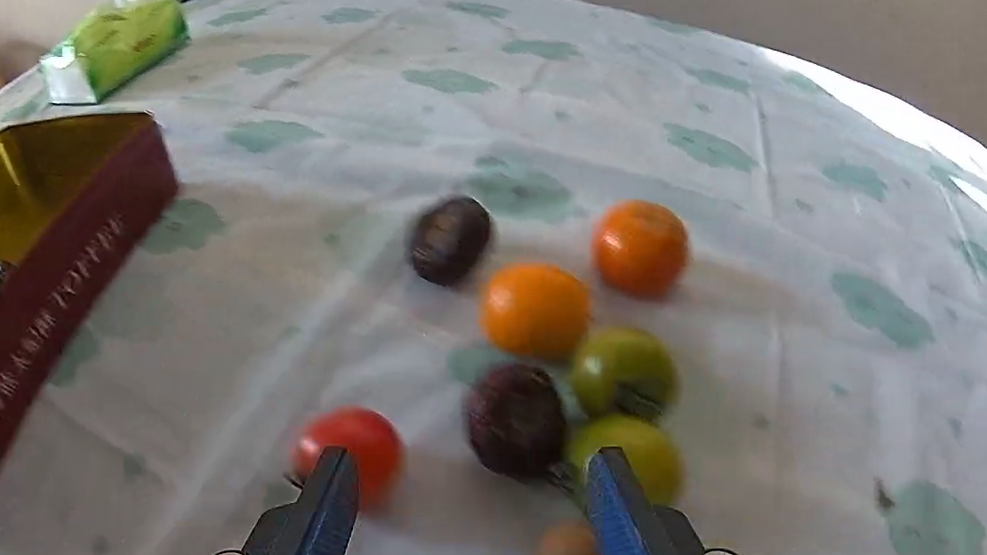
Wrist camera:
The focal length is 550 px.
- For the brown round fruit near (517, 427), is its width over 5 centimeters?
- no
- Nearer to camera: the red tomato near (358, 430), or the orange near (536, 306)?
- the red tomato
- What's the straight distance from the red tomato near (358, 430) over to the wrinkled dark passion fruit near (453, 234)? (in centimetres)
- roughly 9.2 centimeters
